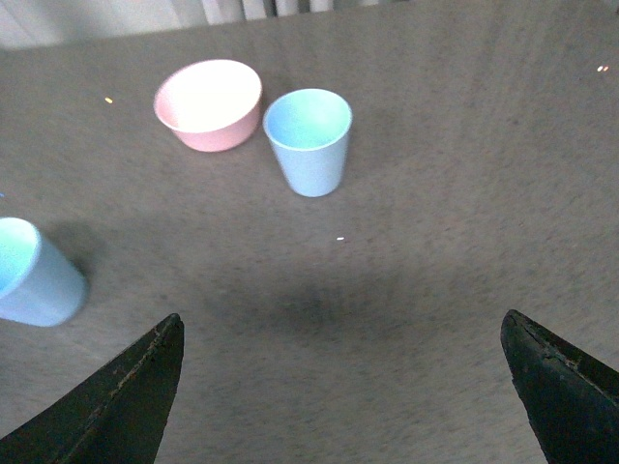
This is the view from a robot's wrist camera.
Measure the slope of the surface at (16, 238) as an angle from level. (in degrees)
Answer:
73 degrees
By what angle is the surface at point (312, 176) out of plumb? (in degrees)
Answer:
10 degrees
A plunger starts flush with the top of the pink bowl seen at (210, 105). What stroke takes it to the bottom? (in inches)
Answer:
1.7 inches
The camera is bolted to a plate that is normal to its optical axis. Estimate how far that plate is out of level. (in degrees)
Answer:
33 degrees
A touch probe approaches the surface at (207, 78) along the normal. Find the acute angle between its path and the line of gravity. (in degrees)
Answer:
64 degrees
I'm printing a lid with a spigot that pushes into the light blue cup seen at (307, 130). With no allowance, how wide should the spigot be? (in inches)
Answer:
2.9 inches
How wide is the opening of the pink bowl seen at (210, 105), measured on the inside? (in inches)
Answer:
4.6 inches
